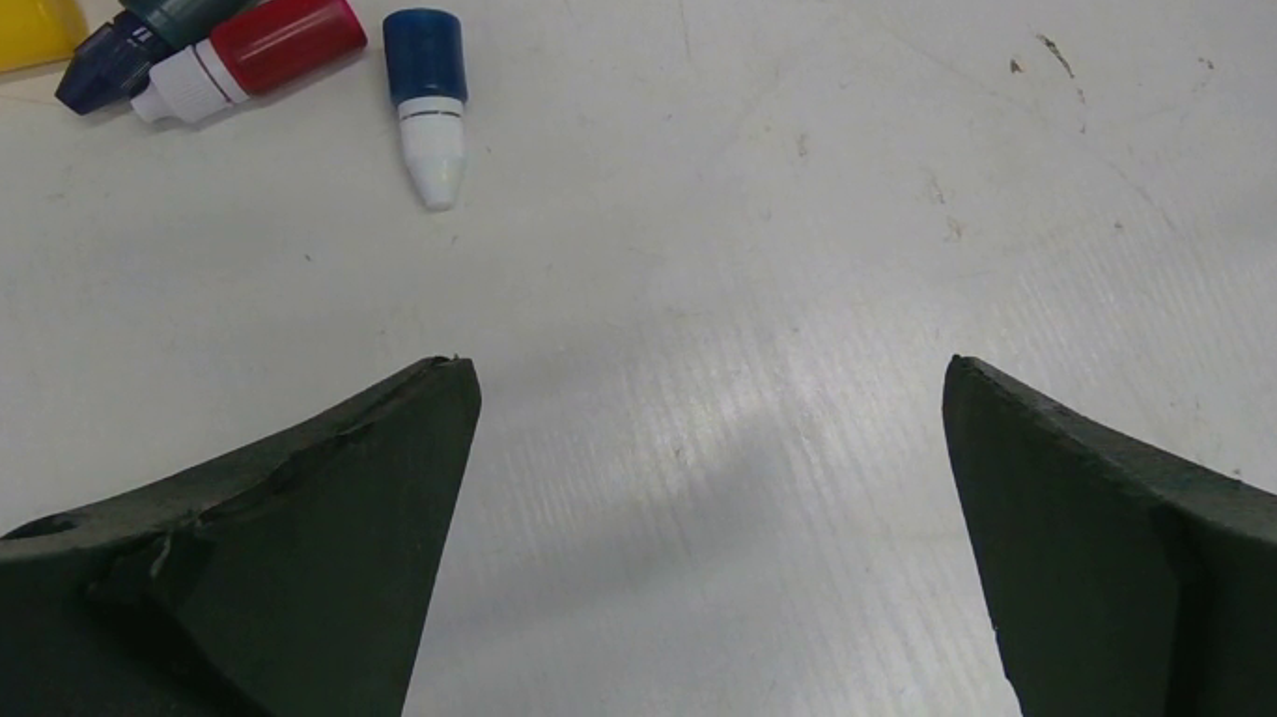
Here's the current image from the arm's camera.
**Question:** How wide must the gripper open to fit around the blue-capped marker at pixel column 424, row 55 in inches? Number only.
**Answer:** 0.7

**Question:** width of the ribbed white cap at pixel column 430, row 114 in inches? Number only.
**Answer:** 0.6

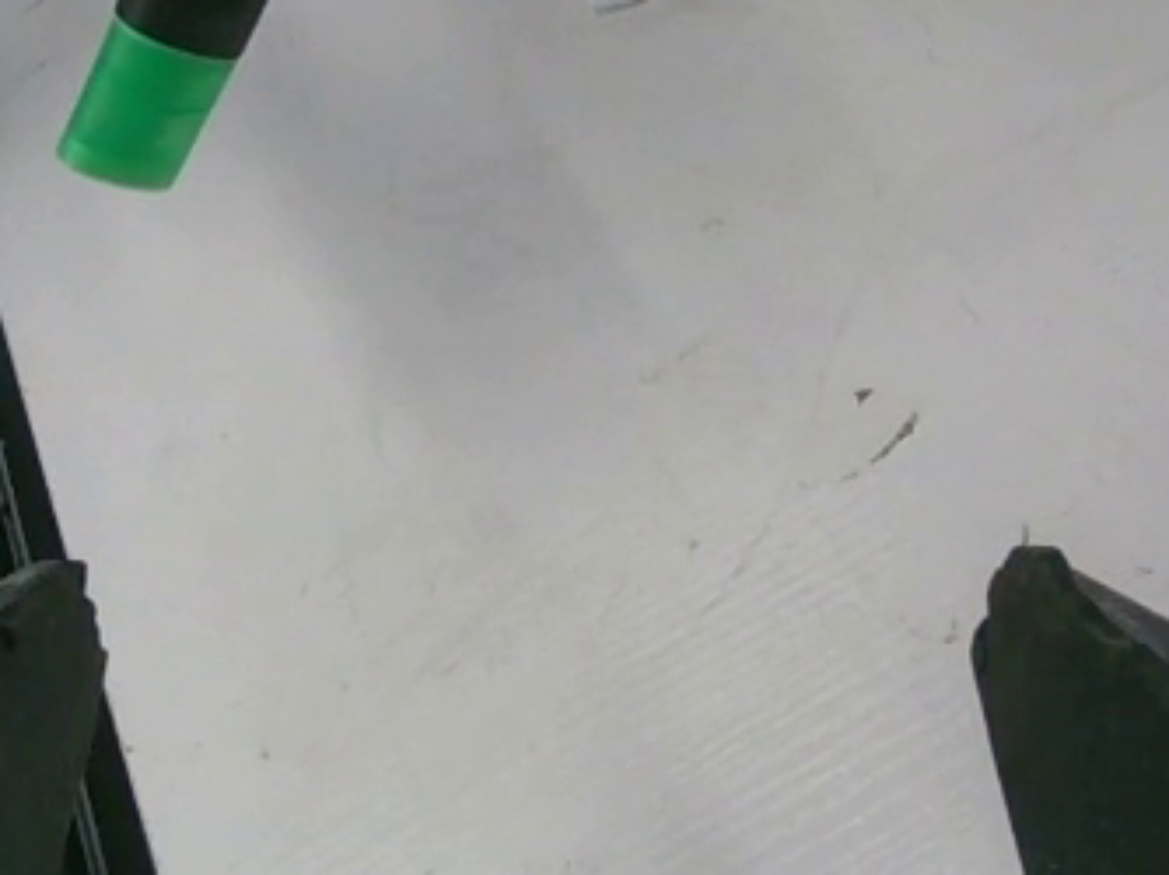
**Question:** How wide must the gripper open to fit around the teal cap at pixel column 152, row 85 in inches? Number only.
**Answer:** 0.9

